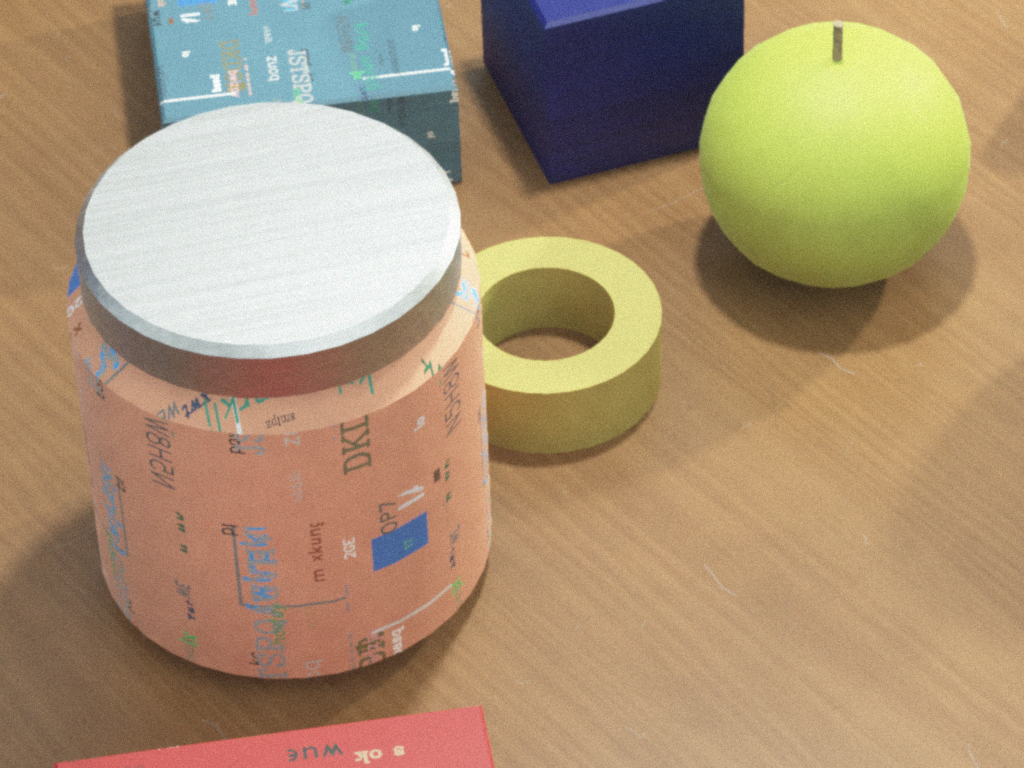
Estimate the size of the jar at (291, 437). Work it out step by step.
Real size ~ 12.4 cm
Edges: (249, 104), (321, 675)
Size in the image = sqrt((321 - 249)**2 + (675 - 104)**2) = 576 px
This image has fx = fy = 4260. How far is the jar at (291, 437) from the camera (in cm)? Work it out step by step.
Distance = focal length * real size / size in the image = 4260 * 12.4 / 576 = 91.7 cm
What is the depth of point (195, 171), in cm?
90.0
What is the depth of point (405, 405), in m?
0.879
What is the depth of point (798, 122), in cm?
97.7
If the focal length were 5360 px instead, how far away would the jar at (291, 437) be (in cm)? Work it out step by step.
Distance = focal length * real size / size in the image = 5360 * 12.4 / 576 = 115.4 cm
